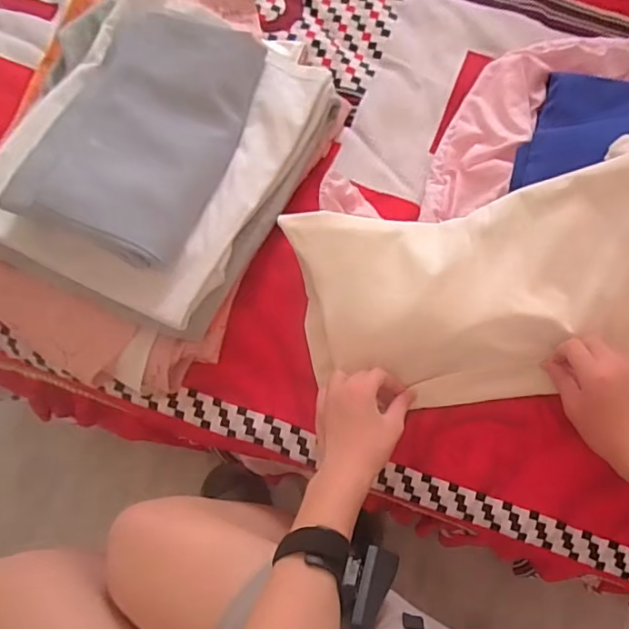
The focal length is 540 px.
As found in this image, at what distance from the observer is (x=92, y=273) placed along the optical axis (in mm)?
556

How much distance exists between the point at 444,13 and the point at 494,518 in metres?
0.627

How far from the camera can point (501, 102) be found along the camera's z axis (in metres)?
0.634

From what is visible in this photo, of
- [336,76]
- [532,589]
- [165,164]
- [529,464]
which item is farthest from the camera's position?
[532,589]

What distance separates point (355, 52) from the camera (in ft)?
2.390

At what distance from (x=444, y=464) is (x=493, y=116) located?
0.401 metres

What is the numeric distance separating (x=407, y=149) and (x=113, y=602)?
0.565m

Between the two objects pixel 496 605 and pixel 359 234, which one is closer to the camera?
pixel 359 234

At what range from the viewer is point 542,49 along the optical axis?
0.661m

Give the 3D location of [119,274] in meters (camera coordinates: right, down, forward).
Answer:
(-0.173, -0.031, 0.554)

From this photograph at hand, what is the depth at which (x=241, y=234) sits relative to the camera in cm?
59.4

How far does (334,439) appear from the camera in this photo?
48.9 centimetres

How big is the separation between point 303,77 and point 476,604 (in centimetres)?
87.7

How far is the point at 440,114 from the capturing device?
0.674 metres

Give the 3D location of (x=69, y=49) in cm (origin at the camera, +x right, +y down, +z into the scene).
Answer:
(-23.9, -26.2, 66.4)

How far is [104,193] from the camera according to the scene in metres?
0.554

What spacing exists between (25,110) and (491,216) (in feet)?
1.590

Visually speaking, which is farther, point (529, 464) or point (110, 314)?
point (110, 314)

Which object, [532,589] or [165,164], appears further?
[532,589]

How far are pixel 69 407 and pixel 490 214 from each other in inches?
22.39

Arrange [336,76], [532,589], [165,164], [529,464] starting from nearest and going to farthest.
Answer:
[529,464] → [165,164] → [336,76] → [532,589]

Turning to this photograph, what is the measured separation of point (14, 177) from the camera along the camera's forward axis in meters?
0.567

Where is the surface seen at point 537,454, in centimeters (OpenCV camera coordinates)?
(24.0, 14.9, 52.9)
